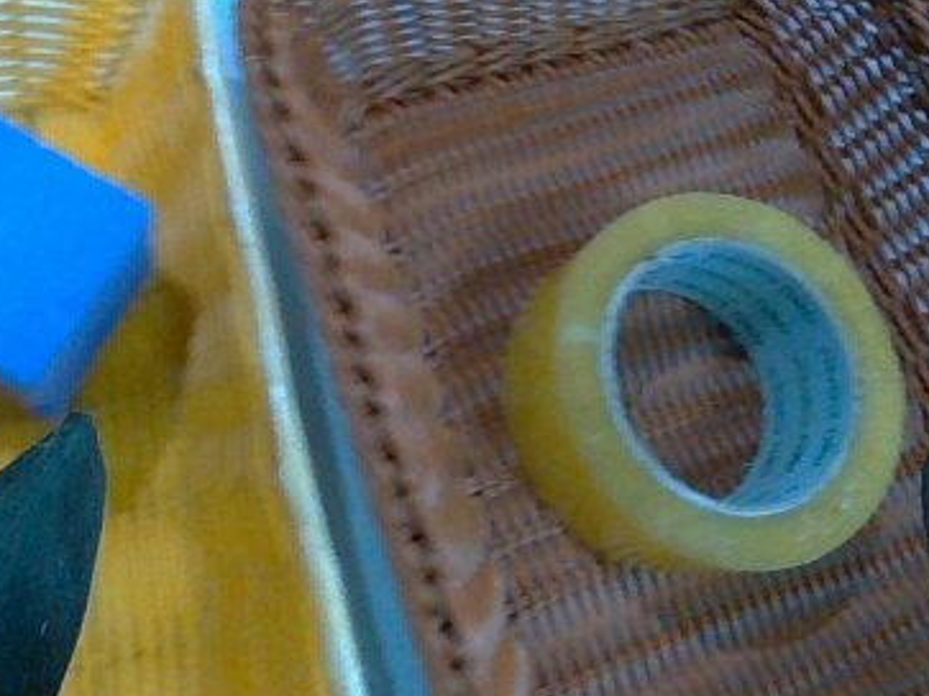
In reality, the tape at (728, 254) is 0.12 m wide.
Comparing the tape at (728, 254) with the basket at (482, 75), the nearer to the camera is the tape.
